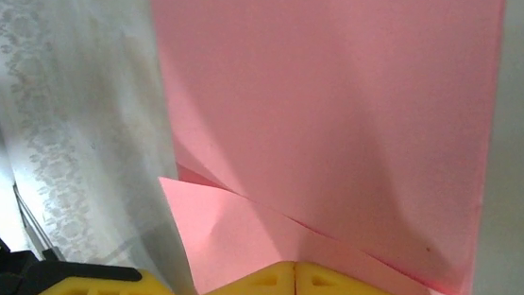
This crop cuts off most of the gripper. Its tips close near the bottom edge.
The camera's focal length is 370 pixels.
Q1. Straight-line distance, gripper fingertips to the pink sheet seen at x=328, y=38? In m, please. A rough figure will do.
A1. 0.06 meters.

